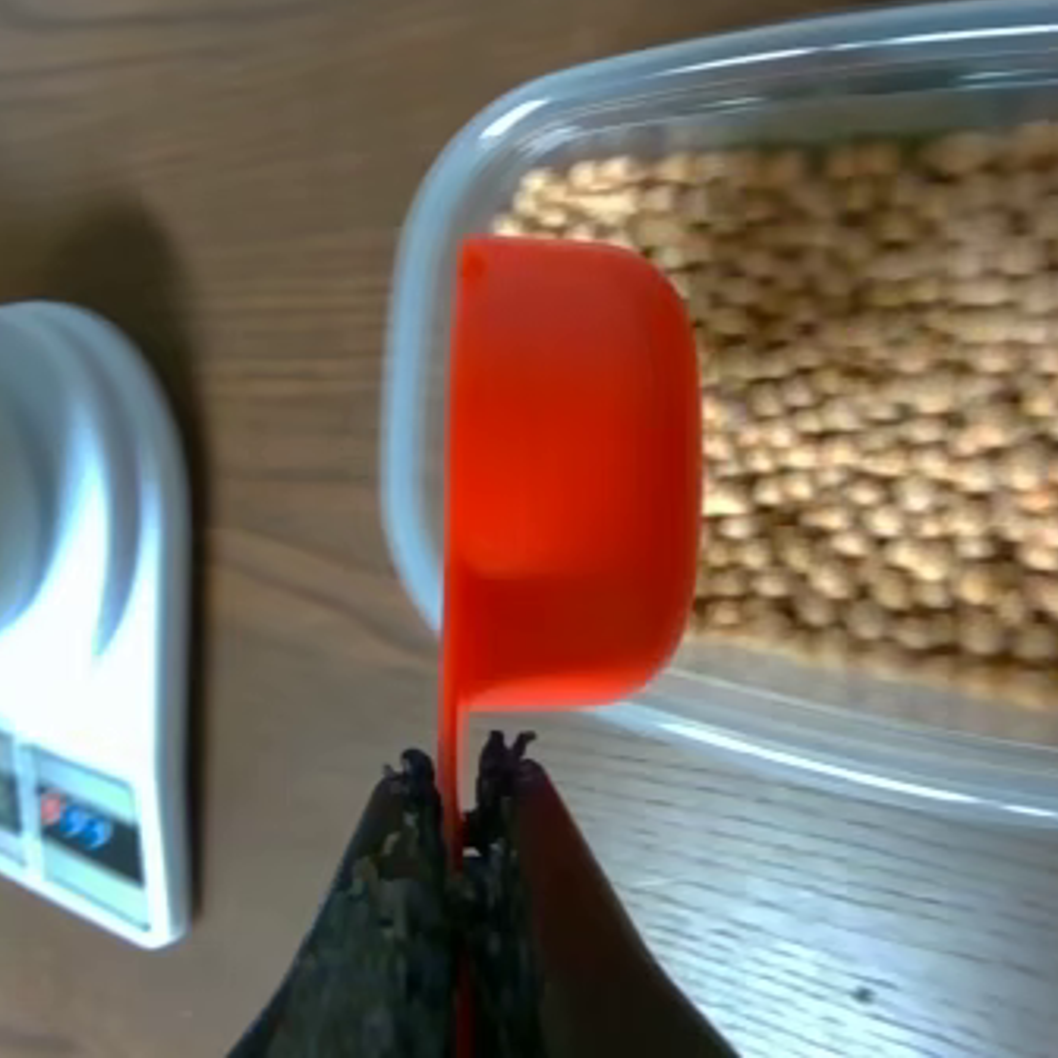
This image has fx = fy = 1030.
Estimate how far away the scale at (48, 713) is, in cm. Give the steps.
True size ≈ 22.1 cm
Edge pixels: (51, 303), (51, 898)
Apparent size = 898 - 303 = 595 px
Depth = focal length * true size / apparent size = 1030 * 22.1 / 595 = 38.3 cm
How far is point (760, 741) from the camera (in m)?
0.16
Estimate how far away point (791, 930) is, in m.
0.24
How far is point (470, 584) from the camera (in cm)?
9.7
